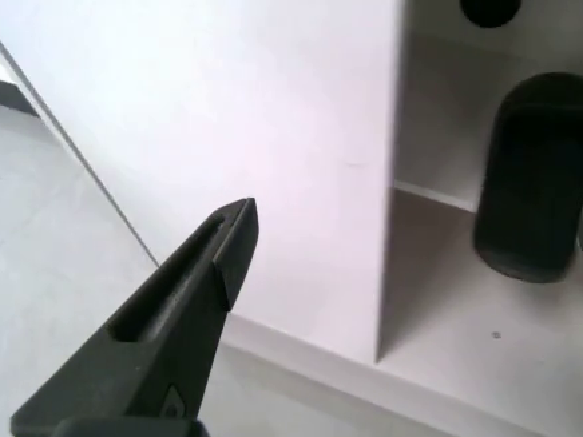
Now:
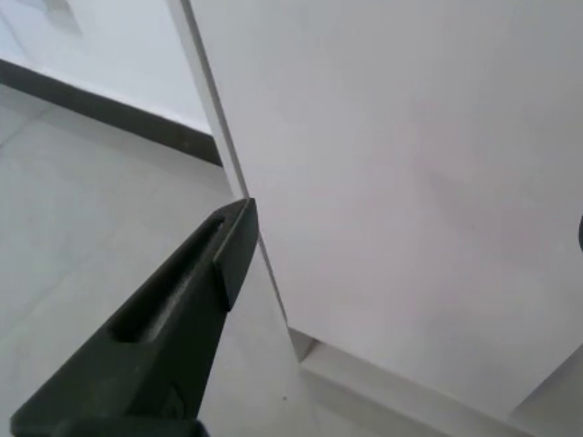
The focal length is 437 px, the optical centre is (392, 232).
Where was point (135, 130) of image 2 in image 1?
hidden
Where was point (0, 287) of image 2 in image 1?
out of view
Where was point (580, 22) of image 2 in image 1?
out of view
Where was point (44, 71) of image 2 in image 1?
out of view
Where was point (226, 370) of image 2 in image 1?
hidden
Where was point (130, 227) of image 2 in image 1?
[50, 212]
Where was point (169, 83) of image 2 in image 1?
hidden
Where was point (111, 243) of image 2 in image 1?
[30, 228]
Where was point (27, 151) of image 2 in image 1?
out of view
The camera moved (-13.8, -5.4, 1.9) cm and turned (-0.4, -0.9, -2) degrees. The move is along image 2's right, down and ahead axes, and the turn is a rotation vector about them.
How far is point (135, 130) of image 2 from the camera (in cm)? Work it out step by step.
Match in image 1: hidden, so can't triangulate
Estimated depth ≈ 85.9 cm
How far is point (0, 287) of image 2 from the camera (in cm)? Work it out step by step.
Match in image 1: out of view, so can't triangulate
Estimated depth ≈ 69.2 cm
